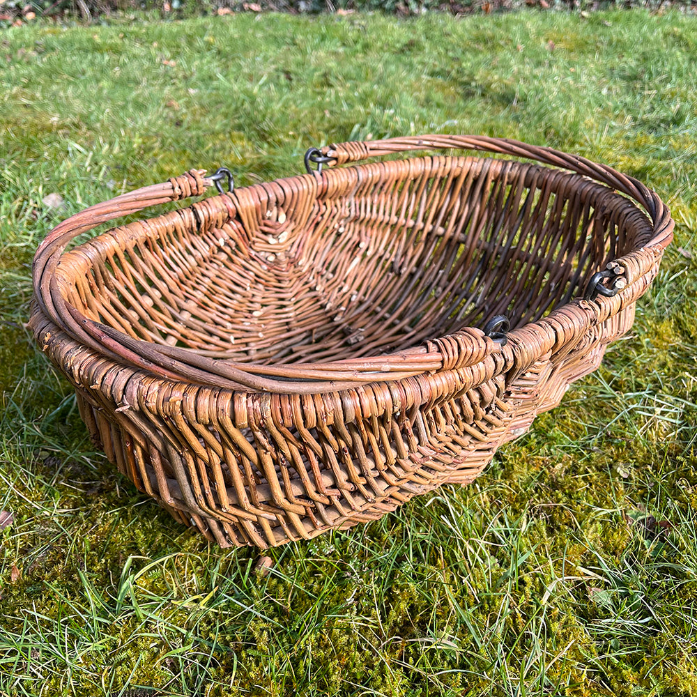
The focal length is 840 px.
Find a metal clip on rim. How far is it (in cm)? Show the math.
Location: (603, 289)
Edge pixels: (583, 294), (625, 278)
Size in pixels = sqrt((625 - 583)^2 + (294 - 278)^2) = 45 px
Physical size ≈ 4.0 cm
Depth = focal length * physical size / size in pixels = 840 * 4.0 / 45 = 74.7 cm
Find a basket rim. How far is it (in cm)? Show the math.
Location: (369, 365)
Edge pixels: (32, 316), (661, 253)
Size in pixels = sqrt((661 - 32)^2 + (316 - 253)^2) = 632 px
Physical size ≈ 50.1 cm
Depth = focal length * physical size / size in pixels = 840 * 50.1 / 632 = 66.6 cm
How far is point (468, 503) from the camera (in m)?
0.840
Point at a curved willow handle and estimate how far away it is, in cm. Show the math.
Location: (206, 364)
Edge pixels: (35, 263), (499, 350)
Size in pixels = sqrt((499 - 35)^2 + (350 - 263)^2) = 472 px
Physical size ≈ 35.8 cm
Depth = focal length * physical size / size in pixels = 840 * 35.8 / 472 = 63.7 cm
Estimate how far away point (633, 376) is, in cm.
98.2
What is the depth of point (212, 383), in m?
0.611
